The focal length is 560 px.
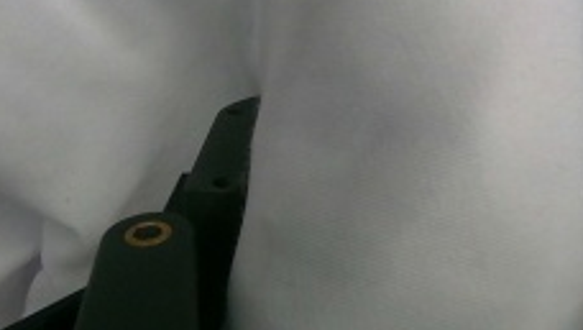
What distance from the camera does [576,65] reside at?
6.6 centimetres

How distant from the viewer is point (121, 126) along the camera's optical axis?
127 millimetres

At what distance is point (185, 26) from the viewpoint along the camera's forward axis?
126 mm

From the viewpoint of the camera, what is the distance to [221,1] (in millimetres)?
119

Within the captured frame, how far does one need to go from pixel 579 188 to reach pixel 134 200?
0.09m

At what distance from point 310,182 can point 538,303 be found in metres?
0.03

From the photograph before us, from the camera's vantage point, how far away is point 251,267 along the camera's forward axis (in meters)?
0.07

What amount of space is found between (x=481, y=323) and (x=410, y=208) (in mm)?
15

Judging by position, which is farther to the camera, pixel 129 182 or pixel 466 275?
pixel 129 182

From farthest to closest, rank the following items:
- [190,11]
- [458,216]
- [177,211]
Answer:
[190,11]
[177,211]
[458,216]

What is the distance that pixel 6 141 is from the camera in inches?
4.44

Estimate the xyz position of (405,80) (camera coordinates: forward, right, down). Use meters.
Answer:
(0.065, 0.014, -0.010)

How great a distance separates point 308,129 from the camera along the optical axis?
0.07 metres

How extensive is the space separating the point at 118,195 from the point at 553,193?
0.300ft

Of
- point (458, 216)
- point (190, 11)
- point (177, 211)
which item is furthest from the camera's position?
point (190, 11)

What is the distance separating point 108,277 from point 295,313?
22mm

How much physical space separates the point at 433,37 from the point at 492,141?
0.01 meters

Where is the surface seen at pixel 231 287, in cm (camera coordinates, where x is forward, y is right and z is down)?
(7.7, -0.8, 1.6)

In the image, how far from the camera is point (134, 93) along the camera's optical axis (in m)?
0.13

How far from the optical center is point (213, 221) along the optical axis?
0.08 m

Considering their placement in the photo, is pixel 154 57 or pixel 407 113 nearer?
pixel 407 113

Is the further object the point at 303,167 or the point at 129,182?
the point at 129,182

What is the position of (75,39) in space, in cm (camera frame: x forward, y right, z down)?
(12.0, -4.7, -2.7)
